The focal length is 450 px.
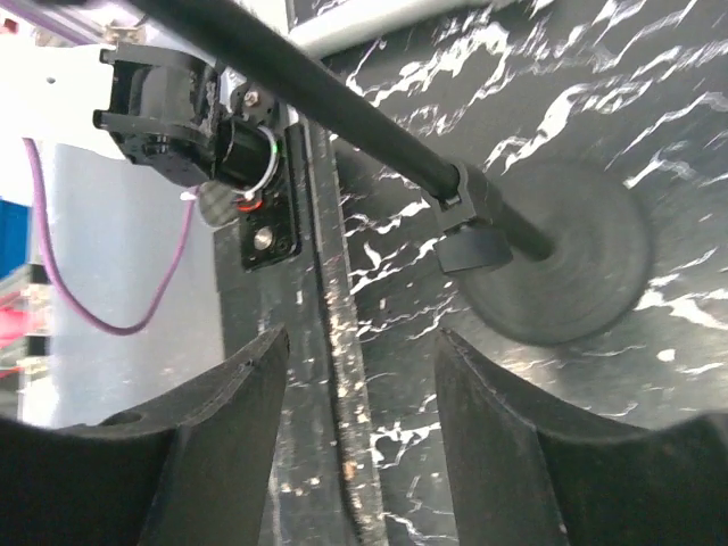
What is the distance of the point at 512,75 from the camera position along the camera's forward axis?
0.306 m

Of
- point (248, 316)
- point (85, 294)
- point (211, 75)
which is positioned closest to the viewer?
point (211, 75)

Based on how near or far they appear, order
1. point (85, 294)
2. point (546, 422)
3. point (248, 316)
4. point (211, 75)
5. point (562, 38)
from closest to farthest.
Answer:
1. point (546, 422)
2. point (562, 38)
3. point (211, 75)
4. point (248, 316)
5. point (85, 294)

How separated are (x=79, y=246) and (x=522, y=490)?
2.344 feet

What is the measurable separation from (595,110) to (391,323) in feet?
0.635

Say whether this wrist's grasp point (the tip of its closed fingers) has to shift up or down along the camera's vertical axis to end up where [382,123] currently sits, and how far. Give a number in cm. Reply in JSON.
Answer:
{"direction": "up", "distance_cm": 6.1}

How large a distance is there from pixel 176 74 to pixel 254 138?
8.7 centimetres

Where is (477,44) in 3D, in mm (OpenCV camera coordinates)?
(82, -170, 324)

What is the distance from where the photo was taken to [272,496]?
0.374m

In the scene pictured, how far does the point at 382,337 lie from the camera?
0.336 m

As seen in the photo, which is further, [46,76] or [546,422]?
[46,76]

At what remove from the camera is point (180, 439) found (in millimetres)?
64

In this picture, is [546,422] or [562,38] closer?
[546,422]

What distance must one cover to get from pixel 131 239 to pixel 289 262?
274 millimetres

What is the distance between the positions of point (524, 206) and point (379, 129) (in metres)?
0.194

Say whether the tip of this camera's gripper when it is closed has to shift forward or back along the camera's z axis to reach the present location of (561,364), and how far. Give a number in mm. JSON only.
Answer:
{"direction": "forward", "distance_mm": 116}

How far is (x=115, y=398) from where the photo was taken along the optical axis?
0.525 meters

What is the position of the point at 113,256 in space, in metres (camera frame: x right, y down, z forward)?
(-0.326, -0.027, 0.574)

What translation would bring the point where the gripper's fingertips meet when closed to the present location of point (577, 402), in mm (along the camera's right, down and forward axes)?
(125, 53, 109)

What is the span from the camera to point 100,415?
539 millimetres

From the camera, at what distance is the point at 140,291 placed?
0.528 m

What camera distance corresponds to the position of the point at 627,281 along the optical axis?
0.252 meters

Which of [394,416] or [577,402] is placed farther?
[394,416]

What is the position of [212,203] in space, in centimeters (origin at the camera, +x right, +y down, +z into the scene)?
(-16.1, -7.9, 47.2)

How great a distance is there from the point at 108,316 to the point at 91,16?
1.322 feet

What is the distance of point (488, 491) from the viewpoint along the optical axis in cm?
8.5

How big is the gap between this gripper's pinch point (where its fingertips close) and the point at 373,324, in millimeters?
194
